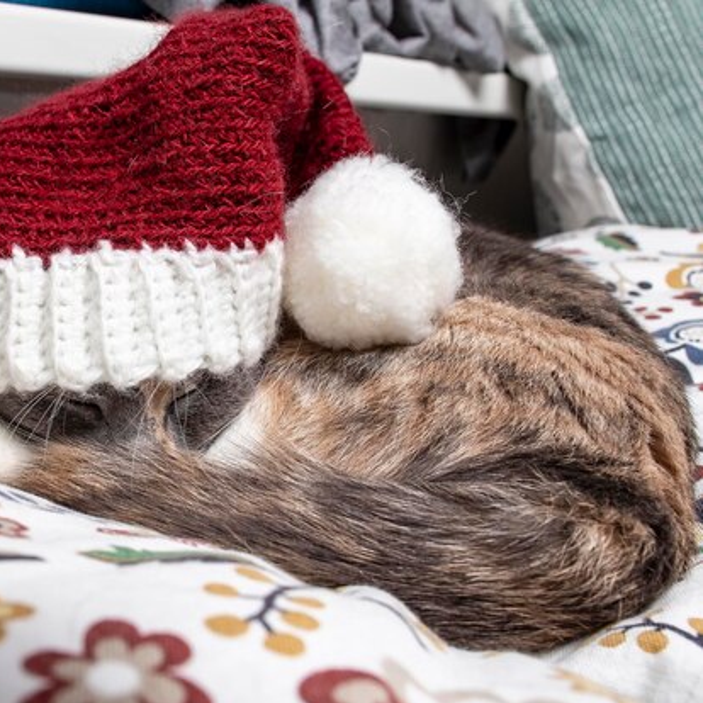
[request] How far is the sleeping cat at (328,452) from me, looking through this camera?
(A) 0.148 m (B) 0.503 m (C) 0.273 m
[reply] (B) 0.503 m
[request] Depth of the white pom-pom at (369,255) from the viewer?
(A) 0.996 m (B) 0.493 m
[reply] (B) 0.493 m
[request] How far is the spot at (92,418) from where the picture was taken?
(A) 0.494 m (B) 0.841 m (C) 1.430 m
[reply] (A) 0.494 m
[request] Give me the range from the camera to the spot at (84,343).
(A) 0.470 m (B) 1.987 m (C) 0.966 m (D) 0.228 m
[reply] (A) 0.470 m
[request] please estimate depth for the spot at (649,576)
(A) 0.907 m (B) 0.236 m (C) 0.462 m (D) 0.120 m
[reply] (C) 0.462 m
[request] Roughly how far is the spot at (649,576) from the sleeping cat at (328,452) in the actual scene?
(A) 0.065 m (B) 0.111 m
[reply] (B) 0.111 m
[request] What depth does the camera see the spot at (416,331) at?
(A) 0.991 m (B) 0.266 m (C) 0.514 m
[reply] (C) 0.514 m
